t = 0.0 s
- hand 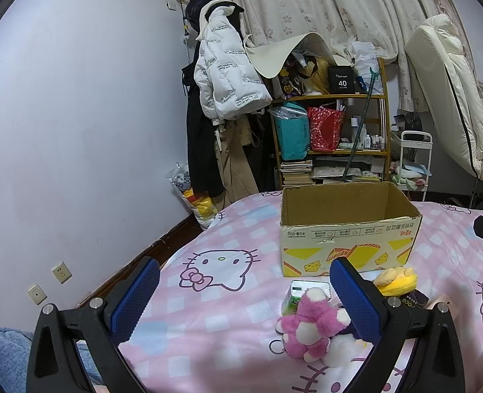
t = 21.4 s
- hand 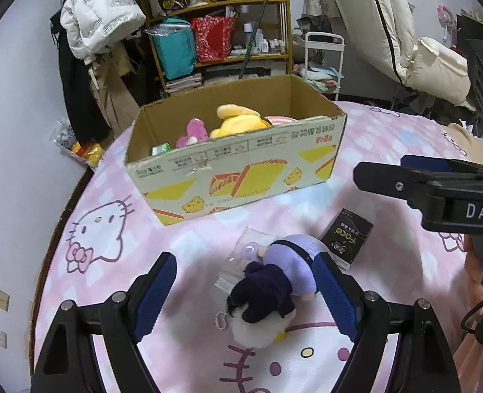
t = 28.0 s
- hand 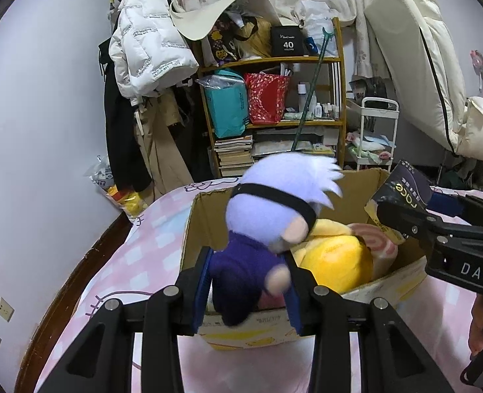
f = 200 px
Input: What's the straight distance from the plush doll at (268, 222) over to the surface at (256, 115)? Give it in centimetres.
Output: My estimate is 92.8 cm.
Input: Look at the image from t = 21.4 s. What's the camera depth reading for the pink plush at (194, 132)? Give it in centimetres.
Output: It's 28.1 cm away.
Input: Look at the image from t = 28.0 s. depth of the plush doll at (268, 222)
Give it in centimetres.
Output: Maybe 9.0 cm.
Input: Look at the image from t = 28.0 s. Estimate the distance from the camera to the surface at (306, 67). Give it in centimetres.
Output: It's about 97.3 cm away.
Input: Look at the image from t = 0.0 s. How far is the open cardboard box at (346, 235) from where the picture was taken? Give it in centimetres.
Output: Its depth is about 26.8 cm.
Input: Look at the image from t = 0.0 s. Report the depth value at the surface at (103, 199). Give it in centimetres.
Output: Roughly 89.3 cm.
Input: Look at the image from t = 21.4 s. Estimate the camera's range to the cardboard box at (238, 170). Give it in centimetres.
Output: Estimated at 21.4 cm.
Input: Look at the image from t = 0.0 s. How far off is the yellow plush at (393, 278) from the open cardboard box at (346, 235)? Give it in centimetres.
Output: Estimated: 9.9 cm.
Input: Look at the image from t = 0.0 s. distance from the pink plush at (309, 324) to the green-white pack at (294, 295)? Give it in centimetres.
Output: Looks like 4.8 cm.
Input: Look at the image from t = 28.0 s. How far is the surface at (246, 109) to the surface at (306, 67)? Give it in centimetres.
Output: They're about 49.3 cm apart.
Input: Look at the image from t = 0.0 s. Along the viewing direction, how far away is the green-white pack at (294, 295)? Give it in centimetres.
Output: Approximately 22.7 cm.
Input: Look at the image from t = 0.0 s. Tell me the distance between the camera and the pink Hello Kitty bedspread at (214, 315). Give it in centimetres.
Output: Its depth is about 28.8 cm.
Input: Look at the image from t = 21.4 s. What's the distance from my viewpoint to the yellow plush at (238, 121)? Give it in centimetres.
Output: Estimated at 22.9 cm.
